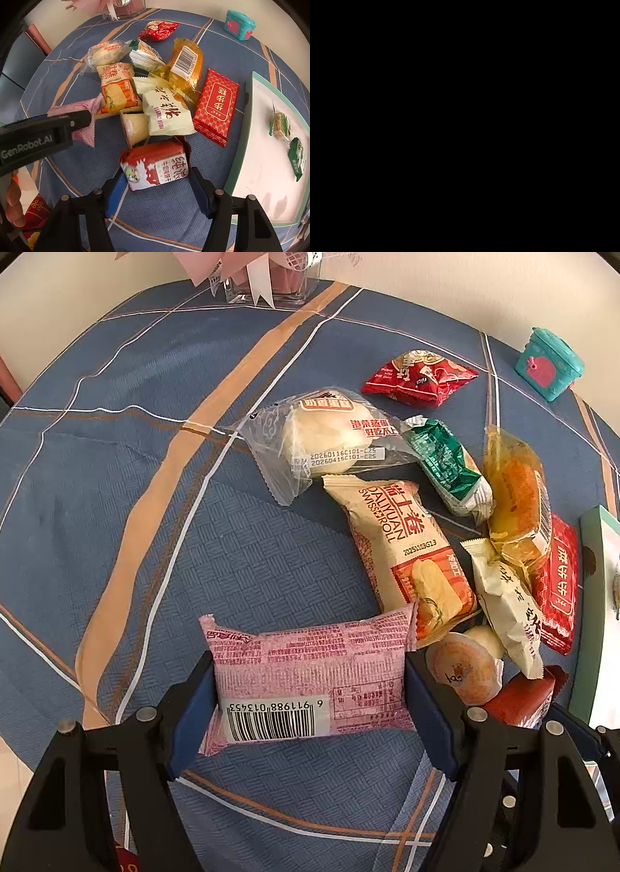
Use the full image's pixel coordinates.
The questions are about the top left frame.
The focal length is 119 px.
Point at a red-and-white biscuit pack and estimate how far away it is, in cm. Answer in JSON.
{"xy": [155, 164], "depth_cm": 10.5}
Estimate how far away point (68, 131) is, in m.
0.06
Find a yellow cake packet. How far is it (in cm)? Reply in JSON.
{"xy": [186, 64], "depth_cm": 12.2}
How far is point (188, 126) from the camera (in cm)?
12.8
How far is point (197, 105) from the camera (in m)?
0.14
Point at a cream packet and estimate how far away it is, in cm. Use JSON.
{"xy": [166, 112], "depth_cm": 11.6}
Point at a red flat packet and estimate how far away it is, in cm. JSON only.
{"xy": [216, 104], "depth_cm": 14.2}
